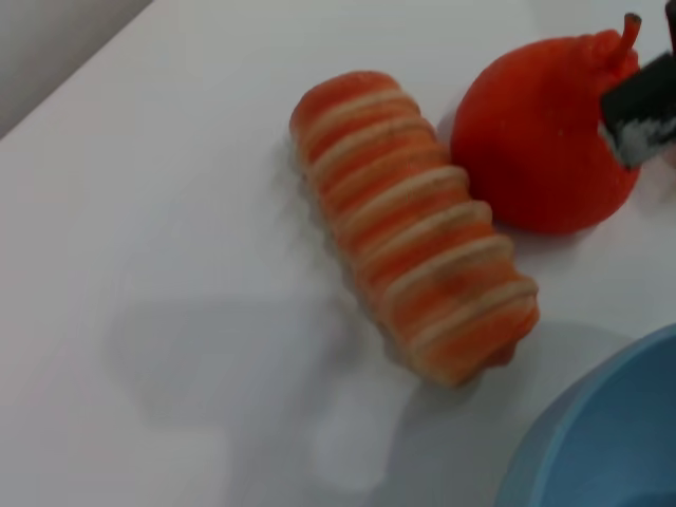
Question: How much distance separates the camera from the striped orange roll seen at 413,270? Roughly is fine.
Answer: 24 cm

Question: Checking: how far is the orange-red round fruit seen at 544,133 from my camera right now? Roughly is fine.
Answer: 25 cm

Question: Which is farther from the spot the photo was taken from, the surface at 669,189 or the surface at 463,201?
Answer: the surface at 669,189

